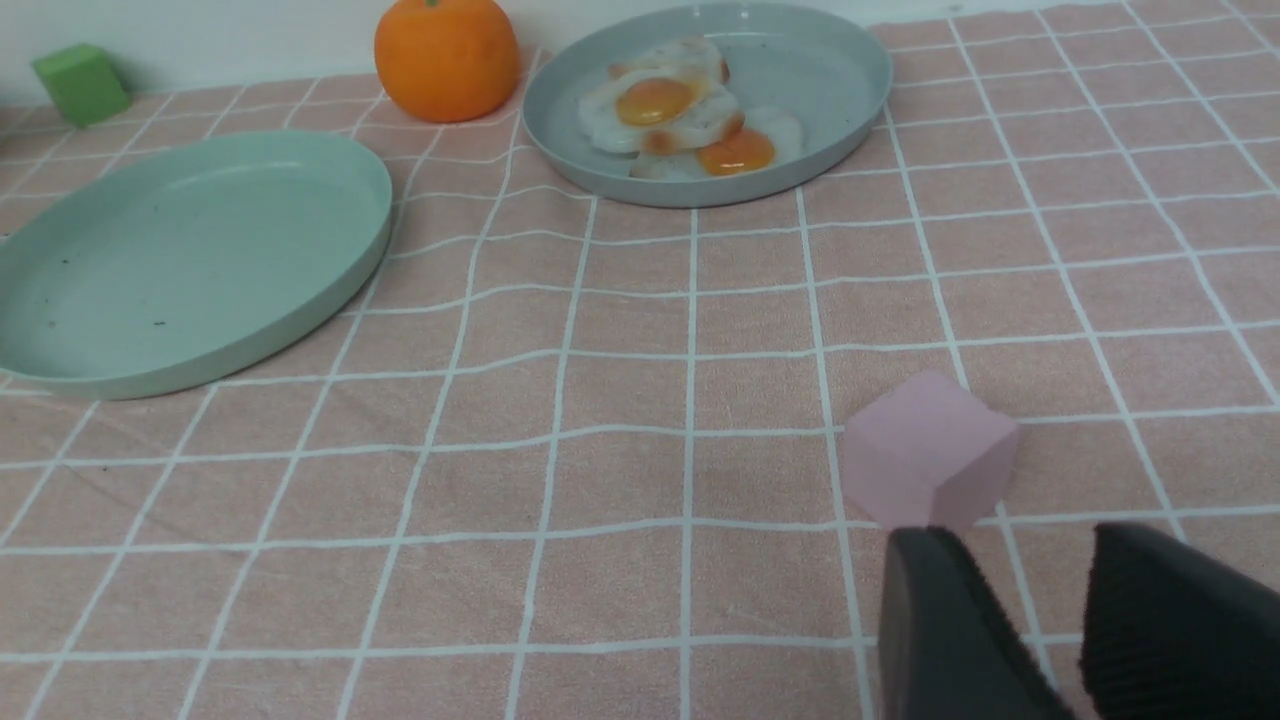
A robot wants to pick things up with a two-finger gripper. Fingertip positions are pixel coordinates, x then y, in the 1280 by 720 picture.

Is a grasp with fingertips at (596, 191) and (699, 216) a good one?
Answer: No

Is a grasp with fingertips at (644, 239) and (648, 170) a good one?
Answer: Yes

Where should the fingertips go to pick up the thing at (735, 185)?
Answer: [[702, 174], [712, 239]]

